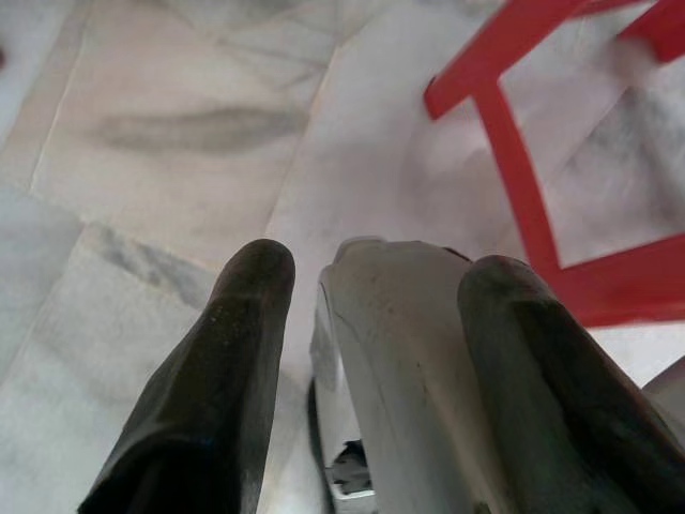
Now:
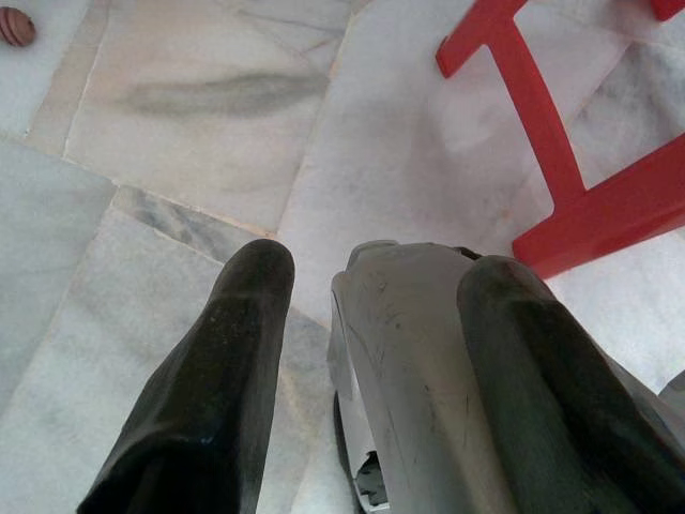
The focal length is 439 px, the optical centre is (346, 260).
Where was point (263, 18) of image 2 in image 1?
[244, 48]
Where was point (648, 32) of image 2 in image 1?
[646, 77]
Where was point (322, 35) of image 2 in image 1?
[304, 69]
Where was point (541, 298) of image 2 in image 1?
on the gripper
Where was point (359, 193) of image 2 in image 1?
[334, 239]
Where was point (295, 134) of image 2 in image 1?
[272, 174]
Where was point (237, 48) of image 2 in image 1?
[215, 80]
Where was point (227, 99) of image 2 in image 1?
[202, 134]
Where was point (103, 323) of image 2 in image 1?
[67, 365]
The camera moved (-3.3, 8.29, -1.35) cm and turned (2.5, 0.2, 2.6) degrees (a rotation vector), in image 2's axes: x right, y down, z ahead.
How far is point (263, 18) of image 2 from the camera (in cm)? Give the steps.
Match in image 1: (244, 48)
Lens distortion: small
Corrected for the turn = (244, 48) rotated by (-2.5, -0.2, -2.6) degrees = (235, 76)
Shift in y = 76 - 18 = 58 px
Pixels from centre = 76 - 260 = -184 px
Depth = (focal length * move down - pixels from centre * move ahead) / shift = (439 * 8.29 - (-184) * (-1.35)) / 58 = (3639.31 - 248.4) / 58 = 3390.91 / 58 = 58.5 cm
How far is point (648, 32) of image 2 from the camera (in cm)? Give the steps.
Match in image 1: (646, 77)
Lens distortion: small
Corrected for the turn = (646, 77) rotated by (-2.5, -0.2, -2.6) degrees = (631, 86)
Shift in y = 86 - 32 = 54 px
Pixels from centre = 86 - 260 = -174 px
Depth = (focal length * move down - pixels from centre * move ahead) / shift = (439 * 8.29 - (-174) * (-1.35)) / 54 = (3639.31 - 234.9) / 54 = 3404.41 / 54 = 63.0 cm
